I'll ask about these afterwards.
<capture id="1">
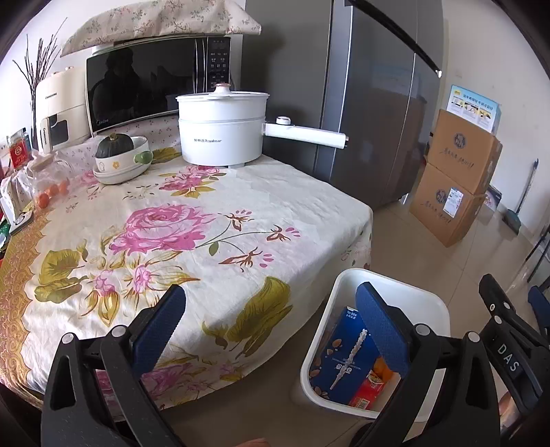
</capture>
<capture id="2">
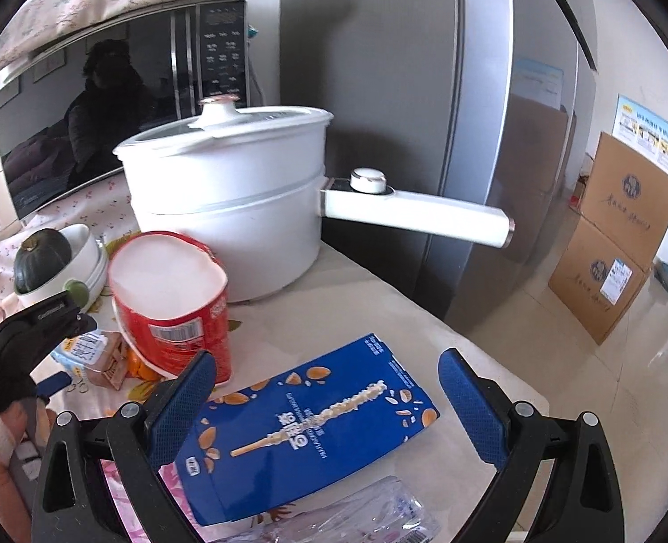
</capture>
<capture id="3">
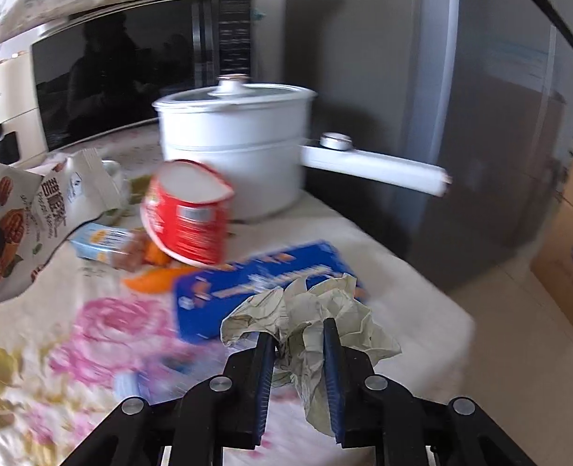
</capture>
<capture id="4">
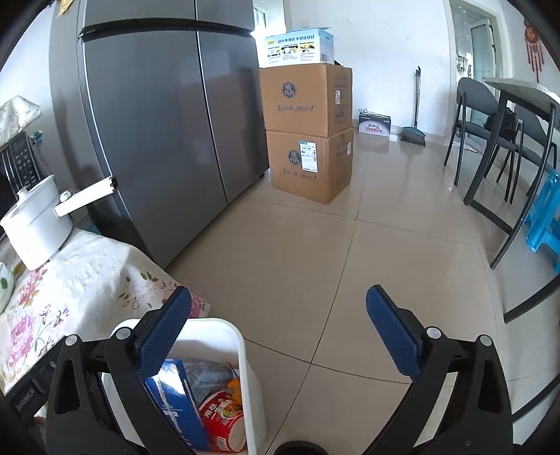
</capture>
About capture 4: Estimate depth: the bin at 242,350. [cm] About 22.7 cm from the camera.
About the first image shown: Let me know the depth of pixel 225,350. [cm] Maybe 22.5 cm.
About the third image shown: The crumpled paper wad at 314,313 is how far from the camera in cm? That's 12.3 cm.
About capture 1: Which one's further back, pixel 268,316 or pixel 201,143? Pixel 201,143 is further away.
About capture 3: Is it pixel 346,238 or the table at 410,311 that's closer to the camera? Pretty sure it's the table at 410,311.
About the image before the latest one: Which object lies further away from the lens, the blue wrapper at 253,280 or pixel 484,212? That would be pixel 484,212.
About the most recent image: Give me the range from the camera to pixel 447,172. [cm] It's about 118.2 cm away.
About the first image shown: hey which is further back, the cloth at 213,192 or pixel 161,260 It would be the cloth at 213,192.
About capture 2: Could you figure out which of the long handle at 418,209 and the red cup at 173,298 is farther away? The long handle is the more distant one.
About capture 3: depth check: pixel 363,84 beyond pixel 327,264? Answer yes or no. Yes
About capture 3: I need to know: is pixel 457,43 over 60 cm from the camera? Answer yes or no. No
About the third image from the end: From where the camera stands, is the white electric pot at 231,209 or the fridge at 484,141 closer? the white electric pot
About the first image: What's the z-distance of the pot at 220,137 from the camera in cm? Looks like 42.1 cm.
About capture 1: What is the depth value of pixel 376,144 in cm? Somewhere near 61.4 cm.
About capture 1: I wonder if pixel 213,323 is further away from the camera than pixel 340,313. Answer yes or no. No
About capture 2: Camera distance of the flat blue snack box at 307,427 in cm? It's about 15.7 cm away.
